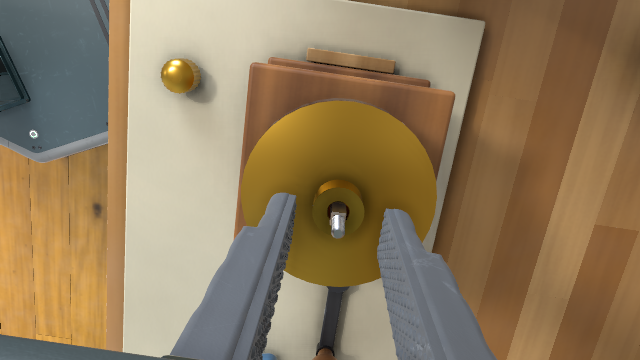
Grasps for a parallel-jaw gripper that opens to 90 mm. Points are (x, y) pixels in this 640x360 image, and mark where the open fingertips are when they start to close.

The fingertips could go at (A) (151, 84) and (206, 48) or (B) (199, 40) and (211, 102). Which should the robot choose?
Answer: A

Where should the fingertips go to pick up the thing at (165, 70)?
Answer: [[177, 44], [191, 105]]

